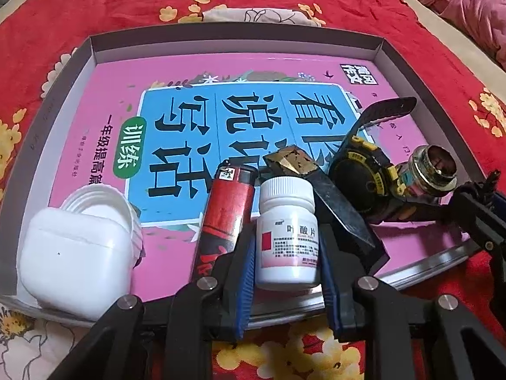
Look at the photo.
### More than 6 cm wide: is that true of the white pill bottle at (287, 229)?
no

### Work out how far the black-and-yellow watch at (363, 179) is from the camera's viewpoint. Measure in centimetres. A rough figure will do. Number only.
13

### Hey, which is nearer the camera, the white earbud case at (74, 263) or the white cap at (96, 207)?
white earbud case

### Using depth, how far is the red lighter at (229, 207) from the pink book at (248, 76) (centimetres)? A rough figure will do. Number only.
13

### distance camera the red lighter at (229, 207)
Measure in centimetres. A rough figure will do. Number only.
12

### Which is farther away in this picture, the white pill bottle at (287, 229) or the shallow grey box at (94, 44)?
shallow grey box

